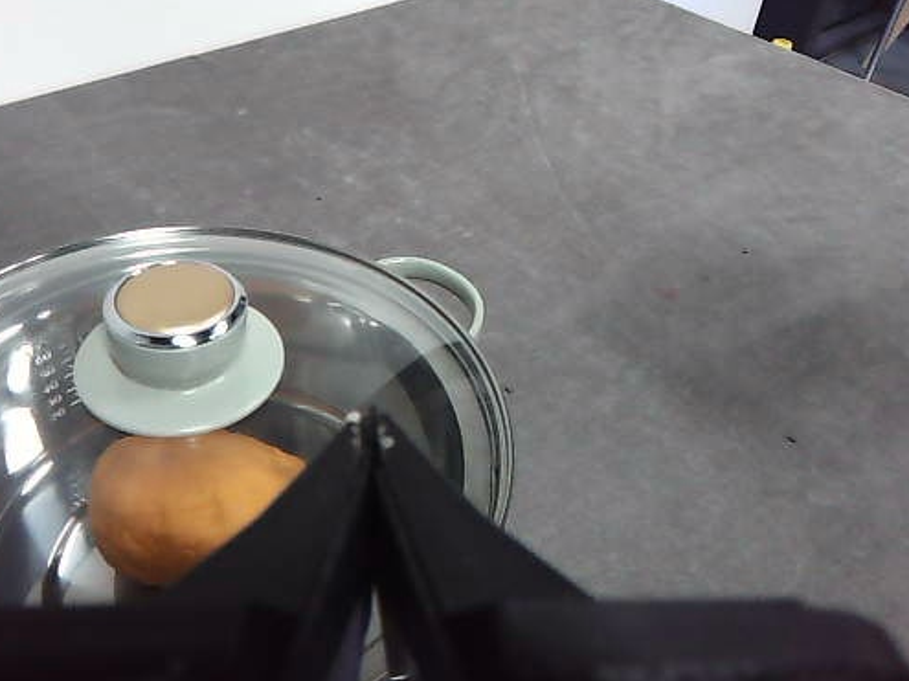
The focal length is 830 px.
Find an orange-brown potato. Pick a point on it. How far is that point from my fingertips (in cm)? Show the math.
Where the fingertips would meet: at (369, 443), depth ~ 13.3 cm
Orange-brown potato: at (169, 502), depth ~ 26.7 cm
Ahead = object depth - fingertip depth = 26.7 - 13.3 = 13.4 cm
Right of the fingertips ~ -6.4 cm
Down from the fingertips ~ 4.6 cm
Total distance = sqrt(ahead**2 + right**2 + down**2) = sqrt(13.4**2 + (-6.4)**2 + 4.6**2) = 15.5 cm
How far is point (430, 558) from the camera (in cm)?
8.6
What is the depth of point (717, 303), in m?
0.579
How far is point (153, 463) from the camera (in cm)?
26.9
